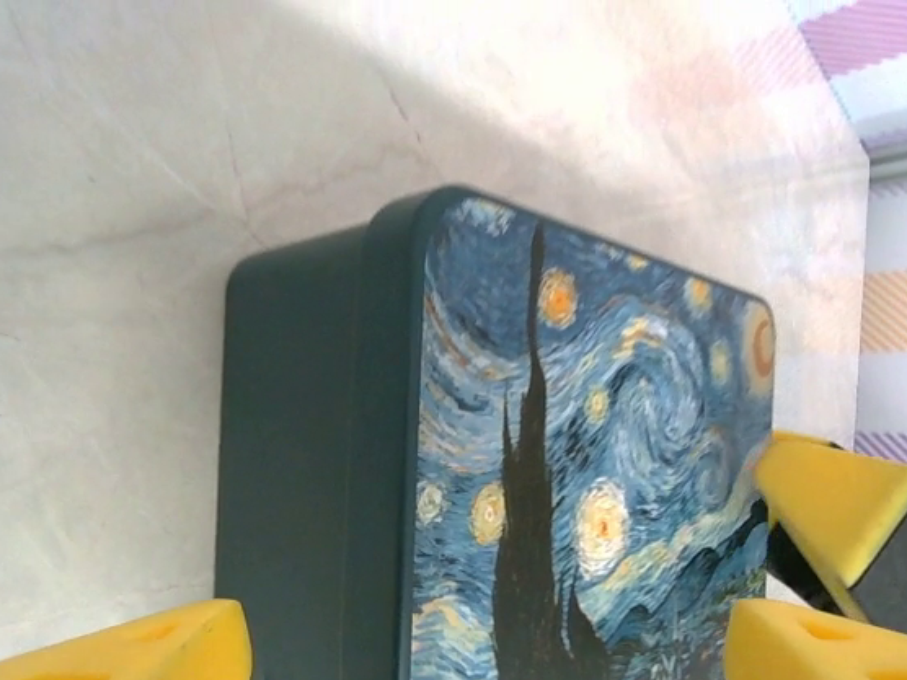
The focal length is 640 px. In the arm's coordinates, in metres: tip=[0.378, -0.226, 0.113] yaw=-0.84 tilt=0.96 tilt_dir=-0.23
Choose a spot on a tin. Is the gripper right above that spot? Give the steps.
Tin: at (508, 538)
Where the gripper would land: (383, 606)
Gap right in the image ≈ 0.027 m
Gap up in the image ≈ 0.008 m
Image right, in the arm's axes = (cos(yaw), sin(yaw)) = (cos(-0.84), sin(-0.84)) = (0.667, -0.745)
Image up, in the arm's axes = (-sin(yaw), cos(yaw)) = (0.745, 0.667)
Move = gap right · image right + gap up · image up = 0.027 · (0.667, -0.745) + 0.008 · (0.745, 0.667) = (0.024, -0.015) m
New position = tip + move = (0.378, -0.226) + (0.024, -0.015) = (0.402, -0.241) m
Length of the move = √(0.024² + (-0.015)²) = 0.028 m
Lined up (within 0.02 m)? 0.028 ≥ 0.02, so no
